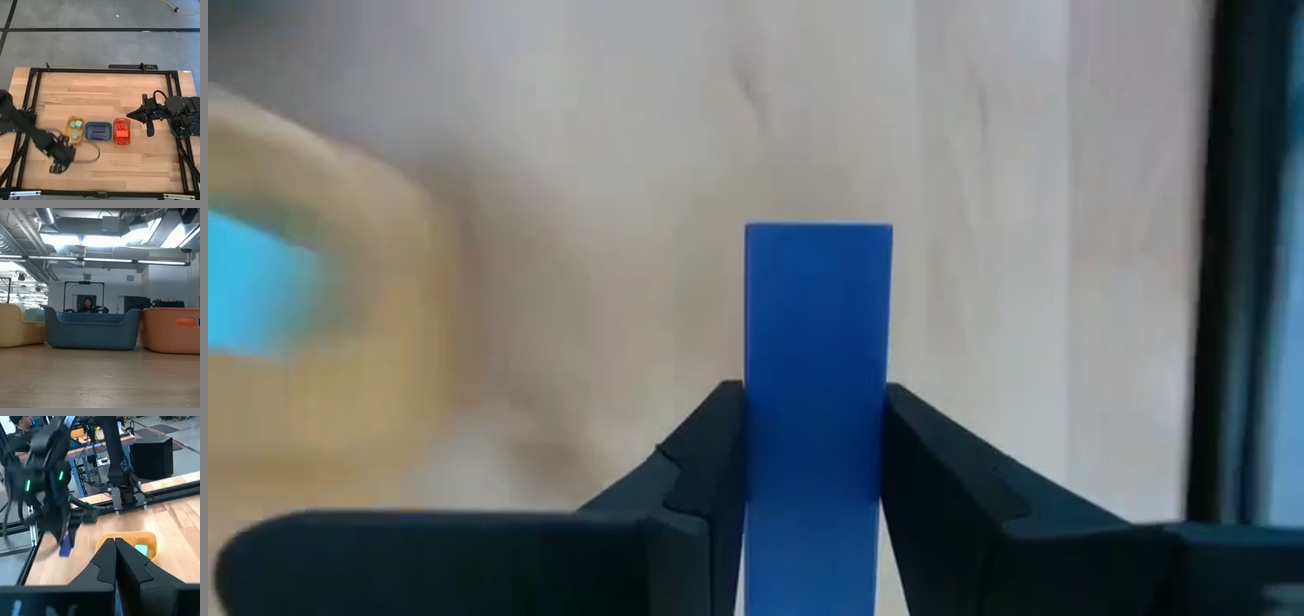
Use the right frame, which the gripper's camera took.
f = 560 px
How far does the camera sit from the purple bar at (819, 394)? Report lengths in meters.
0.092 m
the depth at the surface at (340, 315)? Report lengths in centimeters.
15.7 cm
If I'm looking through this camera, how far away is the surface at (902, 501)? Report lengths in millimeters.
83 mm
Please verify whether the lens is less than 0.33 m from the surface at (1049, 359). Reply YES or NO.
YES
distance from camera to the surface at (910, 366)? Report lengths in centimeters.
20.7 cm
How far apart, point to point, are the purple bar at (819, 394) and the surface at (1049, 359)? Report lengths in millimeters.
163 mm
